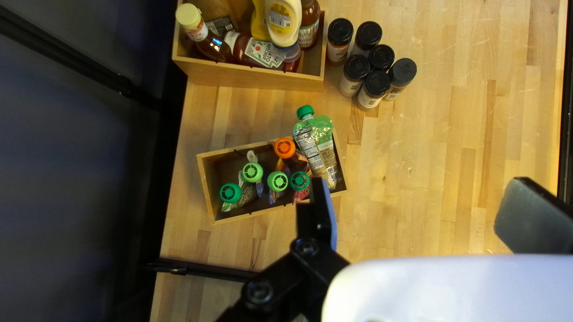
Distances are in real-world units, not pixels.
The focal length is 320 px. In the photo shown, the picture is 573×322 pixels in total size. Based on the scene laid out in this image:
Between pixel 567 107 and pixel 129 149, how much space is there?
3.156ft

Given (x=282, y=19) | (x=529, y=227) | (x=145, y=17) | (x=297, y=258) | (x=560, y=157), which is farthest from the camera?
(x=145, y=17)

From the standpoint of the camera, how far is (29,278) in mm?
548

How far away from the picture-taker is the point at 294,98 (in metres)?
0.658

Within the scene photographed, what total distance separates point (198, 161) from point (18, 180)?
28.4 centimetres

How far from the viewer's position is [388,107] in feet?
2.116

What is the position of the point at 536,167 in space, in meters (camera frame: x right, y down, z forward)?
(0.494, -0.005, 0.614)

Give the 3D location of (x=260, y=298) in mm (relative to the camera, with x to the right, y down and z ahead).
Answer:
(-7, 38, 92)

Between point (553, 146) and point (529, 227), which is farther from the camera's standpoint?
point (553, 146)

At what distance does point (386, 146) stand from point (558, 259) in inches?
22.74

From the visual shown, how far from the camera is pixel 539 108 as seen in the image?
62.4 cm

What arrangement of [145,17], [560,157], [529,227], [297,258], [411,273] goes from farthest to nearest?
[145,17]
[560,157]
[529,227]
[297,258]
[411,273]

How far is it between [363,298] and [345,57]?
24.78 inches

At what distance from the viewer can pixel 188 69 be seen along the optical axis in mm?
589

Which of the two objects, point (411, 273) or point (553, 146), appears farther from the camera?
point (553, 146)

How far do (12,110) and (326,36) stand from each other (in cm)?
53.8

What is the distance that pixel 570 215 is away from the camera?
0.375 ft

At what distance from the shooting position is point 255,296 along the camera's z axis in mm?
93

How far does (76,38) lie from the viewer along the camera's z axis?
586 millimetres

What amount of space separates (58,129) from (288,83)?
1.421 feet

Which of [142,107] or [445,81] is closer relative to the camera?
[445,81]

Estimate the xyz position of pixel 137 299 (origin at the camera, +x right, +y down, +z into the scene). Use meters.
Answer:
(-0.423, 0.375, 0.902)

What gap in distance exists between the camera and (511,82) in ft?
2.075
